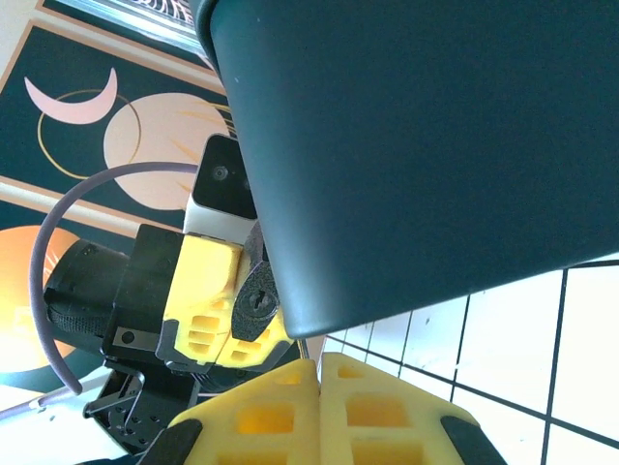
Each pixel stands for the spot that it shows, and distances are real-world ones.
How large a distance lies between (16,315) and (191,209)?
0.66m

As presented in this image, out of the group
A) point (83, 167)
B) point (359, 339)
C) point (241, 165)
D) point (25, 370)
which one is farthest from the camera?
point (83, 167)

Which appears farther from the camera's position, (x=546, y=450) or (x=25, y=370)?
(x=25, y=370)

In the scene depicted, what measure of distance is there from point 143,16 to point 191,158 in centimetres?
30.2

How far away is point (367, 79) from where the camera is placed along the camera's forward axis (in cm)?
6.0

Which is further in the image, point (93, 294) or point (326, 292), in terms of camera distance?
point (93, 294)

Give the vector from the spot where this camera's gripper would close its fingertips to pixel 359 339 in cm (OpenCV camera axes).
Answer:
(7.2, 11.8, 47.5)

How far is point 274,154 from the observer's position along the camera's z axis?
64 millimetres

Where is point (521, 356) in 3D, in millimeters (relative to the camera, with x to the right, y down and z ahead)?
(153, 87, 273)

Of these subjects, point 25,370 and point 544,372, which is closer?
point 544,372

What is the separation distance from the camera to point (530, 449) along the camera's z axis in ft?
0.80

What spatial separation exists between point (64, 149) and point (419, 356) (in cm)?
73.8

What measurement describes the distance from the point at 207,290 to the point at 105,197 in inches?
27.96

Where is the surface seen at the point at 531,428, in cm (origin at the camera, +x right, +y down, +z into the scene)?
(14.6, 12.6, 24.8)

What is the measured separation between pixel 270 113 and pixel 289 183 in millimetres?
12

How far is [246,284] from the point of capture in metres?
0.11

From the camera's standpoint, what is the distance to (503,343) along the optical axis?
293 mm

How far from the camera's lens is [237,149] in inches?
8.38

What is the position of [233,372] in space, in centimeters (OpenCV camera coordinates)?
(-3.7, 6.6, 18.7)

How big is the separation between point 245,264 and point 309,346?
26.56 inches

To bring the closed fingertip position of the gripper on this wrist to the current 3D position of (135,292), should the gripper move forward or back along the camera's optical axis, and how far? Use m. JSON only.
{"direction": "forward", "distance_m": 0.098}

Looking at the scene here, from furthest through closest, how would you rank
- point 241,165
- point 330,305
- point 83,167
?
1. point 83,167
2. point 241,165
3. point 330,305

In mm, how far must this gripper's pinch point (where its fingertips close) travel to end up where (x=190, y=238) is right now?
81

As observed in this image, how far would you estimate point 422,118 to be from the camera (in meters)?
0.06

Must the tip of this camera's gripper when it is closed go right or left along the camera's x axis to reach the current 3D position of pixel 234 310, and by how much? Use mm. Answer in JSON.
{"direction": "left", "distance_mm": 25}

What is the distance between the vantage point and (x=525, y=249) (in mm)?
57

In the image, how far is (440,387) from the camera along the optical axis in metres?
0.35
